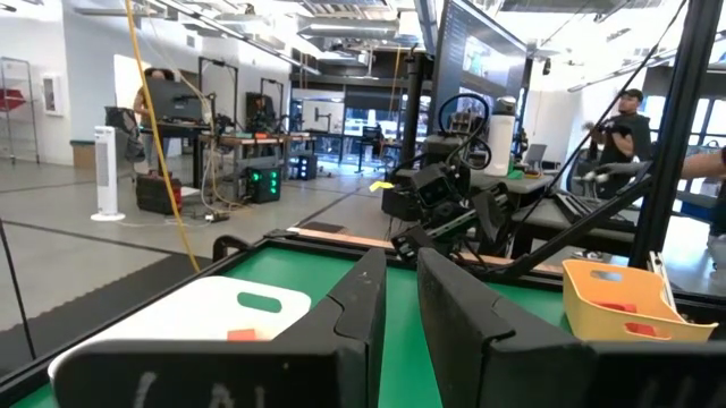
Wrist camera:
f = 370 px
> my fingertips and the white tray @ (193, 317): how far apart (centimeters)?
36.7 cm
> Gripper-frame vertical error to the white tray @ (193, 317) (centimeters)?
down: 19.5 cm
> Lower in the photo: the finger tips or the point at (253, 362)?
the point at (253, 362)
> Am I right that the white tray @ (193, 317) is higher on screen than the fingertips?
no
